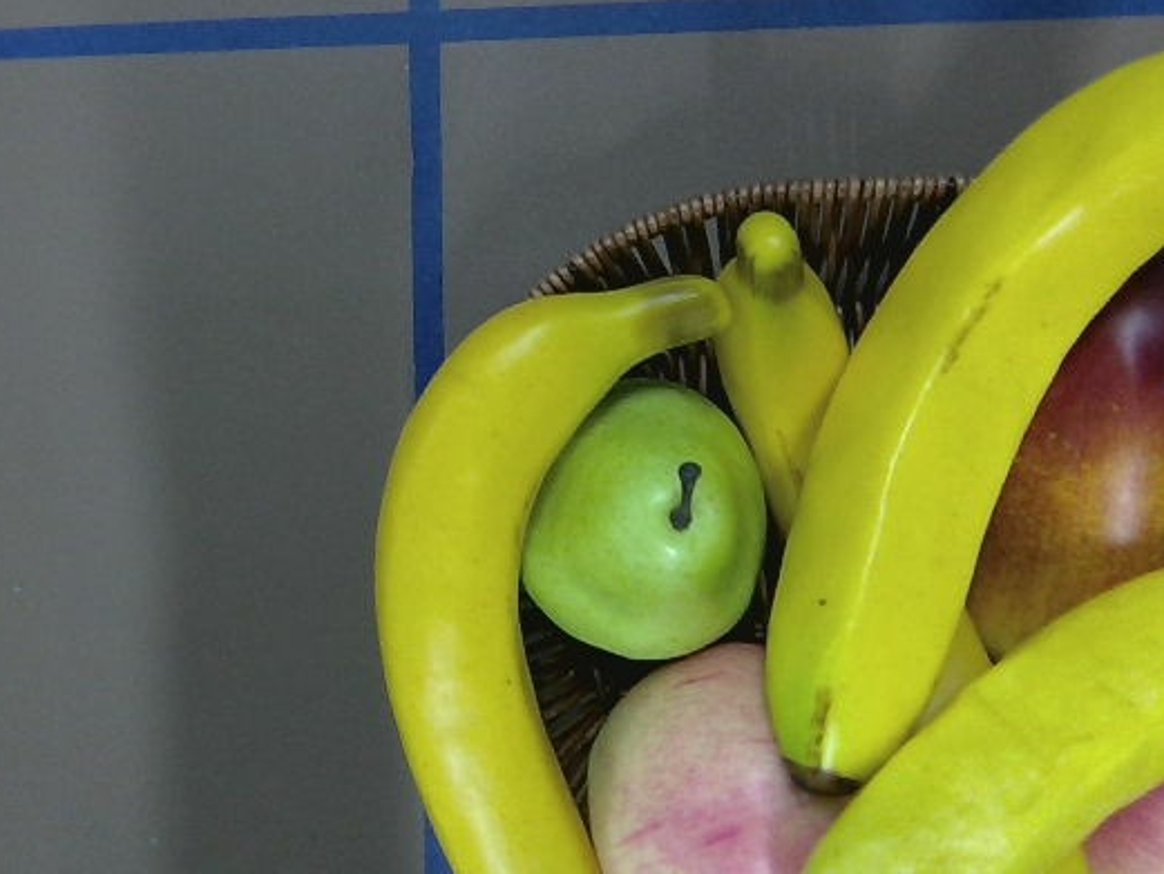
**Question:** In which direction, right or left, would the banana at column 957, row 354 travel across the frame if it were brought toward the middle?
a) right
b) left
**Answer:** b)

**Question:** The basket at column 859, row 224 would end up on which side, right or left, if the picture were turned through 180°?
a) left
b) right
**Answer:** a)

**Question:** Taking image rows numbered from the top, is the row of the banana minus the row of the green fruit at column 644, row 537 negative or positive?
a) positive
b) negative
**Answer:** b)

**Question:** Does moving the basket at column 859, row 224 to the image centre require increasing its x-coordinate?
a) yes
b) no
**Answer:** b)

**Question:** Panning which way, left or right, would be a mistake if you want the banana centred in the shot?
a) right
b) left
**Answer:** b)

